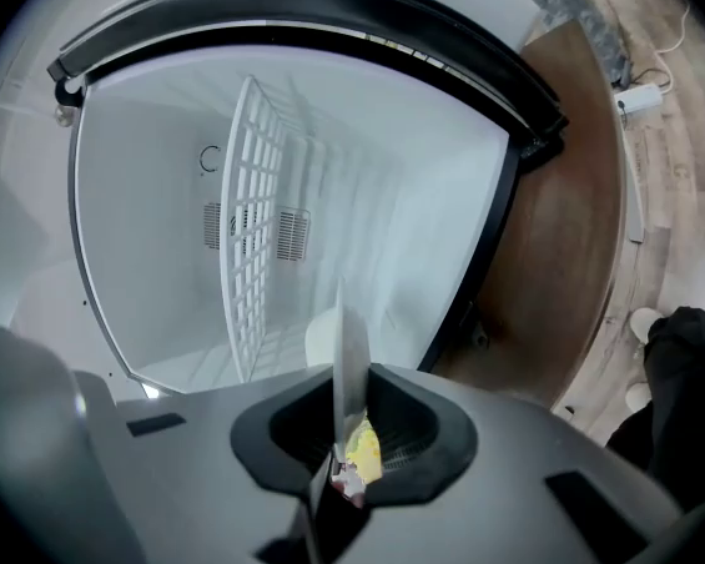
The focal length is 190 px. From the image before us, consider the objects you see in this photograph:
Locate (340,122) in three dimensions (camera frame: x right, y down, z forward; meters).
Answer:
(-0.017, -0.180, 0.174)

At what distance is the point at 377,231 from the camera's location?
1.116 feet

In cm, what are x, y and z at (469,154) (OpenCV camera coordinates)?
(10.9, -12.0, 13.6)

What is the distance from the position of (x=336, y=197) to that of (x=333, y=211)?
0.024 meters

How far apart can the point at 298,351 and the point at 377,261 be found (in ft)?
0.734

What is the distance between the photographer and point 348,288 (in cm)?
39.0

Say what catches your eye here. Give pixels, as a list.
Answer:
- plate (342,347)

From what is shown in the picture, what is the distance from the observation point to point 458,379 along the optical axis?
0.198m

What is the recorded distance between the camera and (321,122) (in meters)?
0.180

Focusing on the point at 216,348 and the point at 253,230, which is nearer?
the point at 253,230

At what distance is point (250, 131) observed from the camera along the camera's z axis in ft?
0.418

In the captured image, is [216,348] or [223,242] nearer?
[223,242]

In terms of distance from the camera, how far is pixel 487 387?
156 millimetres

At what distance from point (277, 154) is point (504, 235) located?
305 mm

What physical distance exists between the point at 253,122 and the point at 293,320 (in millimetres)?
351

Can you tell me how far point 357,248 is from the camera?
353 mm

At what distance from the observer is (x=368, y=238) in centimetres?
34.6

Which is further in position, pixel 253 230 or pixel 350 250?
pixel 350 250
